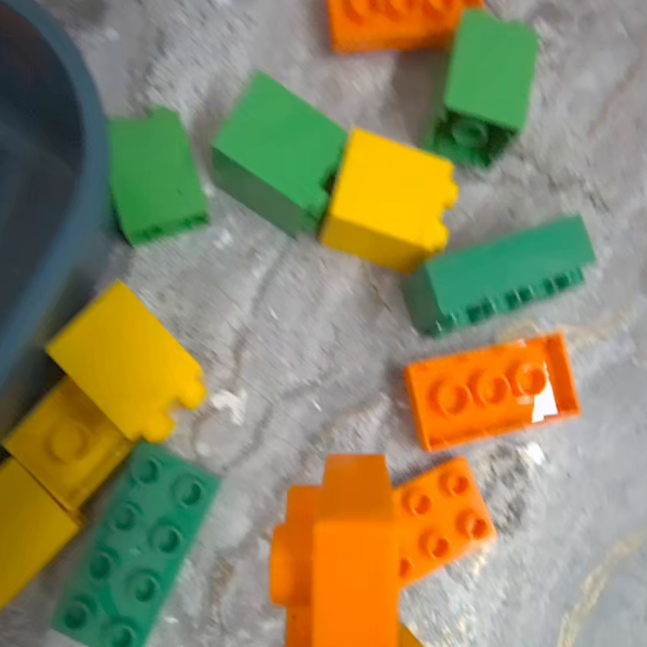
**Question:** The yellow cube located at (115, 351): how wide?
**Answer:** About 1.6 inches

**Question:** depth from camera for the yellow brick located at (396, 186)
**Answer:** About 8.1 inches

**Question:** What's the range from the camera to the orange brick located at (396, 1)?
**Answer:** About 9.4 inches

